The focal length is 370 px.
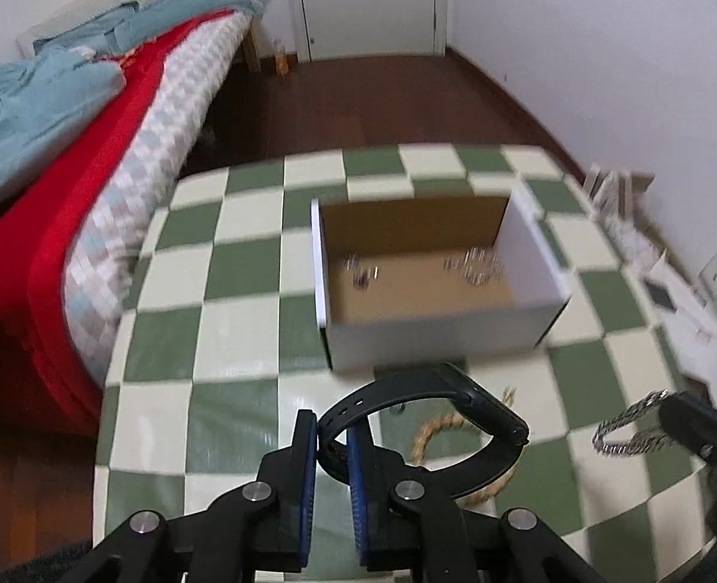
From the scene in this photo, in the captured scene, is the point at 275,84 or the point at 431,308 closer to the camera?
the point at 431,308

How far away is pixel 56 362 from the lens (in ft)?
1.066

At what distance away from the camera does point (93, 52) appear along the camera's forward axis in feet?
3.821

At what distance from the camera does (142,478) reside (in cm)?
21.9

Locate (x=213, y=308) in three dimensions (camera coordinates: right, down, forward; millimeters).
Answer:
(-132, 14, 314)

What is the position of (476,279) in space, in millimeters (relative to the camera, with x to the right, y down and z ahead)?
(109, -12, 325)

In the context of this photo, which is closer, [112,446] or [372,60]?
[112,446]

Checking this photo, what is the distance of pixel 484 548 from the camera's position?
0.058 meters

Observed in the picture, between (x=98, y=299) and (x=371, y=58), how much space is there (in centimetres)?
216.4

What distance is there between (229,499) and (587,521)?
271 millimetres

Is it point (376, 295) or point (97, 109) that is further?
point (97, 109)

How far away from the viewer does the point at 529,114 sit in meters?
1.310

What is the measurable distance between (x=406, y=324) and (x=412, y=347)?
0.034 metres

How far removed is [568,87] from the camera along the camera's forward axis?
100.6cm

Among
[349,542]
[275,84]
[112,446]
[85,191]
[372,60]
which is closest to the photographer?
[349,542]

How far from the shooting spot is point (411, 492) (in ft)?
0.236

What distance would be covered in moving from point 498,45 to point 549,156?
1403 mm

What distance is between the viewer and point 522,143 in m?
1.302

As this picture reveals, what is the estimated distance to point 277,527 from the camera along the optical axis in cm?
6.3

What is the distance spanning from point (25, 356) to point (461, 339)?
1.679 feet

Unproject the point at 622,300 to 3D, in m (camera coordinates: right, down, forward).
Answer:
(0.278, 0.002, 0.311)

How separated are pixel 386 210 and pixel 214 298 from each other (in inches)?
6.87

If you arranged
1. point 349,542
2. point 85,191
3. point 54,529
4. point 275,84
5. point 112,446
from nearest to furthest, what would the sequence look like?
point 349,542 → point 112,446 → point 85,191 → point 54,529 → point 275,84
